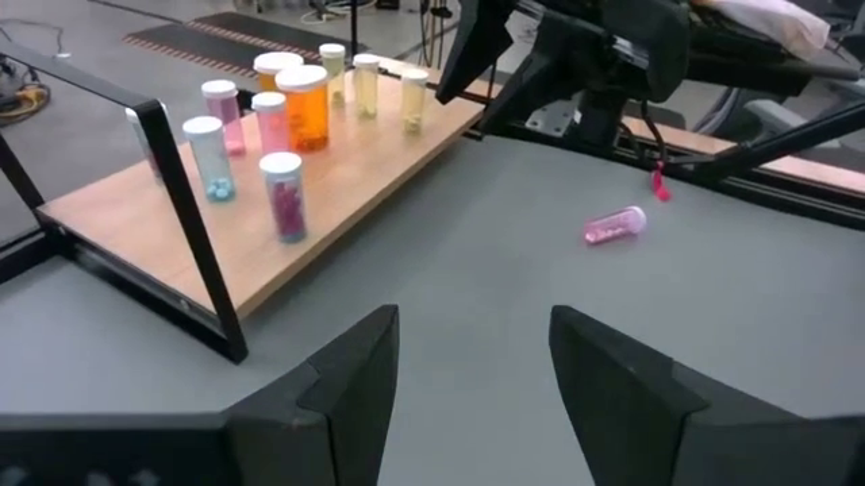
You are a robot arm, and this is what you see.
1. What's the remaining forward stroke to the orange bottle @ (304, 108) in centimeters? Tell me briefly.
30.9 cm more.
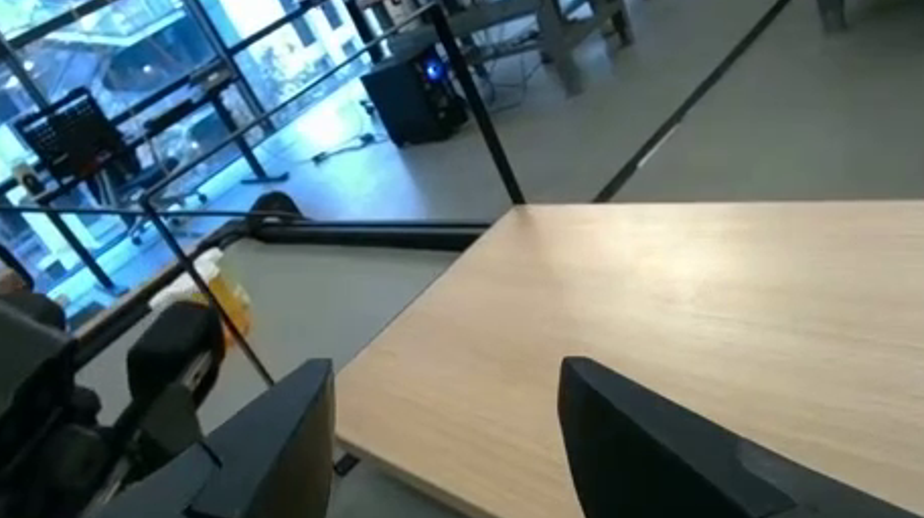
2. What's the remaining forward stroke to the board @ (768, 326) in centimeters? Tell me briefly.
10.3 cm more.
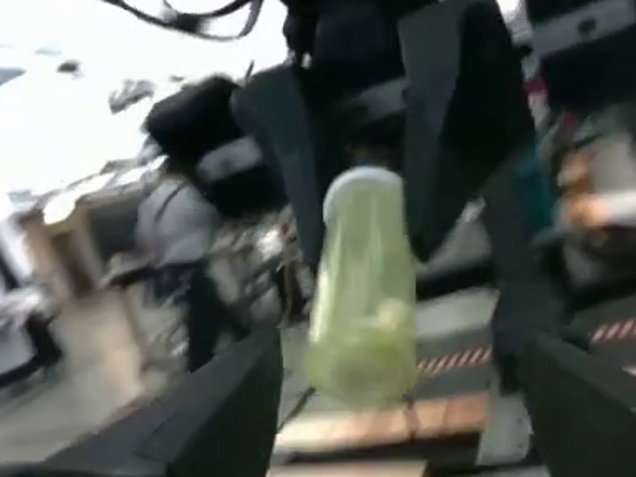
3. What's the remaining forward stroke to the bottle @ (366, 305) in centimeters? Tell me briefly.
0.9 cm more.
